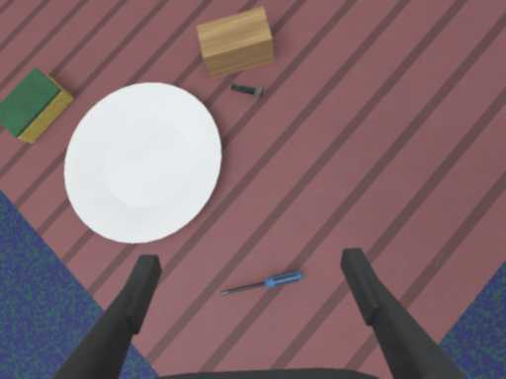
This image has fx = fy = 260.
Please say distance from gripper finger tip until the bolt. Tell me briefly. 298 mm.
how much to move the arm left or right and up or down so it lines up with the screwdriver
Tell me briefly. Adjust 26 mm to the right and 168 mm down.
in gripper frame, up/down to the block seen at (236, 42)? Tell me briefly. Target offset 80 mm up.
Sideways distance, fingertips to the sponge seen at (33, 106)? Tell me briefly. About 305 mm to the left, I think.
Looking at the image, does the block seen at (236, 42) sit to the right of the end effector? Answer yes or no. No.
